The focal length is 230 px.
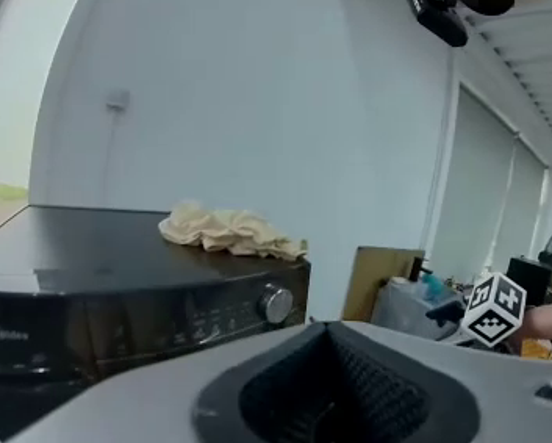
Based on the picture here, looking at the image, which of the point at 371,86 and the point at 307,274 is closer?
the point at 307,274

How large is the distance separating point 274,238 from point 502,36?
2.54m

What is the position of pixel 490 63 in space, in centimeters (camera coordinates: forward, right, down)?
(130.0, 185.9, -142.5)

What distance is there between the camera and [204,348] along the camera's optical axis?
34.2 centimetres

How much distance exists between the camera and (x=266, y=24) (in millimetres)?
964

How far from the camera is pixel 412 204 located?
1.46 metres

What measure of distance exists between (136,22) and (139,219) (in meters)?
0.96

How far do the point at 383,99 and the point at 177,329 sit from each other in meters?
1.50

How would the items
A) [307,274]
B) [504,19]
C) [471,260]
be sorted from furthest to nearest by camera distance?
1. [471,260]
2. [504,19]
3. [307,274]

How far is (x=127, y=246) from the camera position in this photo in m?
0.41

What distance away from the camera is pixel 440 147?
1.43 metres

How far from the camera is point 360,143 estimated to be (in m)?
1.25

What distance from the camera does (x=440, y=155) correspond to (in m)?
1.44

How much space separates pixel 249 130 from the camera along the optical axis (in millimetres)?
1079

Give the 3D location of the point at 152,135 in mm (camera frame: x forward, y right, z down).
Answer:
(975, -554, -367)

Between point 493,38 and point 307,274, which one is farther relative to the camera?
point 493,38

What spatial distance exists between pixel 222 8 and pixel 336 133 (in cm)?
86.9

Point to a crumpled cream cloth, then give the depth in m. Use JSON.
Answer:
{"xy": [229, 229], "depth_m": 0.460}
